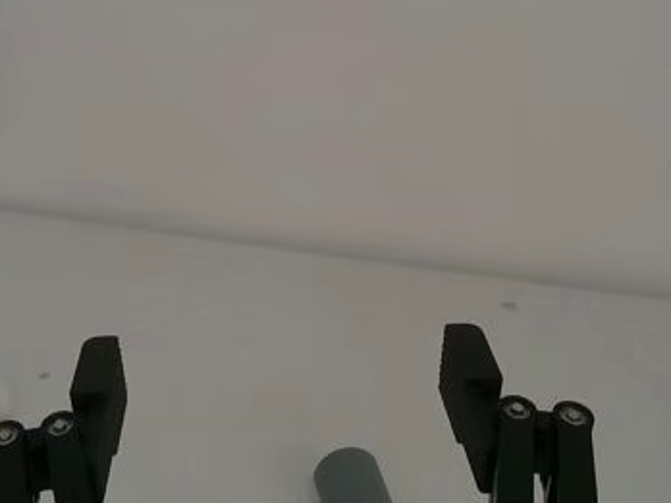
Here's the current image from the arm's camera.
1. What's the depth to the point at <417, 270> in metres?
0.480
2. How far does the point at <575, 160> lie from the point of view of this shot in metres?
0.467
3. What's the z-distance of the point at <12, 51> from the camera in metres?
0.463
